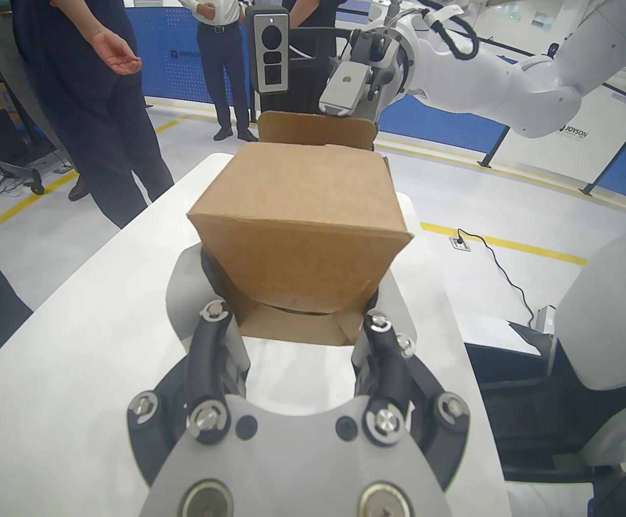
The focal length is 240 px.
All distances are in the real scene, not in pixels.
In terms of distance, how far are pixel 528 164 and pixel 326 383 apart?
12.755 feet

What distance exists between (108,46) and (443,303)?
2.926ft

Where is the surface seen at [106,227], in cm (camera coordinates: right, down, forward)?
(-108.0, -19.5, 126.6)

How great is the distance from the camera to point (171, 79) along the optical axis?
266.2 cm

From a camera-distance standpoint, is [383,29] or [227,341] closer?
[227,341]

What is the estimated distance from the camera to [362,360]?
8.9 centimetres

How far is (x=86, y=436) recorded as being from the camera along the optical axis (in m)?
0.201

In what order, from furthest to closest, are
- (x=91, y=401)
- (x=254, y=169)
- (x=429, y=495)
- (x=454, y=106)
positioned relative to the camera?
1. (x=454, y=106)
2. (x=91, y=401)
3. (x=254, y=169)
4. (x=429, y=495)

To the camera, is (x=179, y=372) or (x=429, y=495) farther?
(x=179, y=372)

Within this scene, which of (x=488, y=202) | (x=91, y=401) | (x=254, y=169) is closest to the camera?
(x=254, y=169)

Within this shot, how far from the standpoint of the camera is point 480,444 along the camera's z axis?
254 mm

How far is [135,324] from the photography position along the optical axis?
0.291m

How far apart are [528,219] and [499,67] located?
240.6 centimetres

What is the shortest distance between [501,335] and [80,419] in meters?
0.925

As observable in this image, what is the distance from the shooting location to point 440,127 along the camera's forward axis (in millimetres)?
2506

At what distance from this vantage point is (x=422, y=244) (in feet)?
1.683

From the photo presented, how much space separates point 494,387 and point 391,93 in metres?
0.749

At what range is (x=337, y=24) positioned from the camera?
204.8 cm

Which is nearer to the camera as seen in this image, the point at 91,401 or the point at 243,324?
the point at 243,324

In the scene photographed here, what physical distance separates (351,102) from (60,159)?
262.4 centimetres

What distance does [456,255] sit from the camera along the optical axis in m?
1.491

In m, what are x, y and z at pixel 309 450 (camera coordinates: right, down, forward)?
(0.002, 0.043, 0.052)

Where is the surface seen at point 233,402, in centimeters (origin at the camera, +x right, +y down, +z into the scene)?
(-1.8, 3.7, 6.2)
